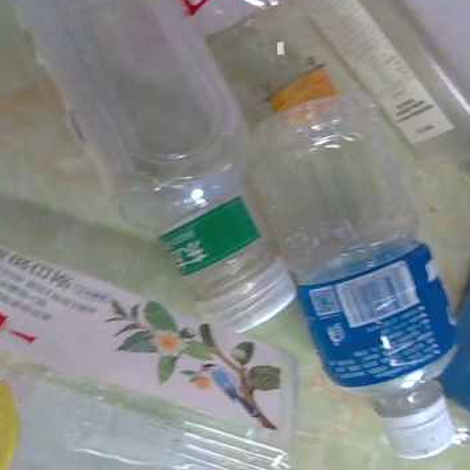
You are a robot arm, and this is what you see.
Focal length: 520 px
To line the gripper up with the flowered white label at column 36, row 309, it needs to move 76 millimeters to the left.
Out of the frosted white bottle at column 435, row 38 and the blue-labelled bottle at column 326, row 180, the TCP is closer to the blue-labelled bottle.
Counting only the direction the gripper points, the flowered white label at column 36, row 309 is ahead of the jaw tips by 60 millimeters.
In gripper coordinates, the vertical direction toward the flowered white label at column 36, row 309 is down.
